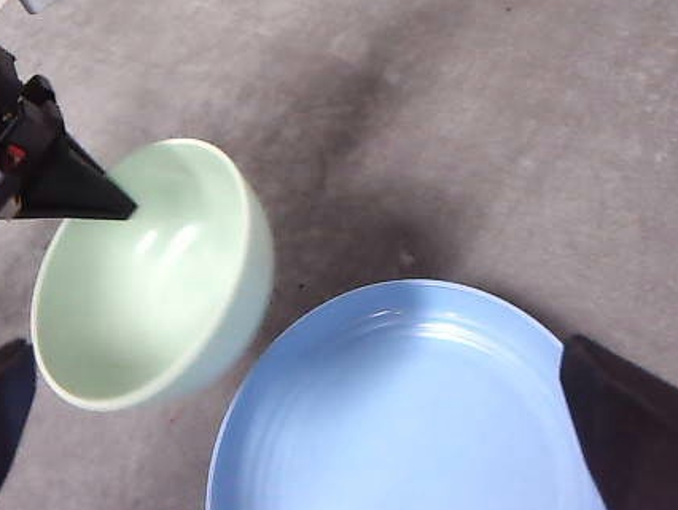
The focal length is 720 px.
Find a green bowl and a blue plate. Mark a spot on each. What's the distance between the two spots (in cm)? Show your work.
Green bowl: at (151, 300), depth: about 39.2 cm
Blue plate: at (397, 437), depth: about 36.2 cm
Gap across the image: about 14.5 cm
Depth gap = 39.2 - 36.2 = 3.0 cm
Distance = sqrt(gap across the image^2 + depth gap^2) = sqrt(14.5^2 + 3.0^2) = 14.8 cm
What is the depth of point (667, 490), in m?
0.092
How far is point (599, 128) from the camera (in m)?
0.417
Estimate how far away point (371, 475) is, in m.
0.358
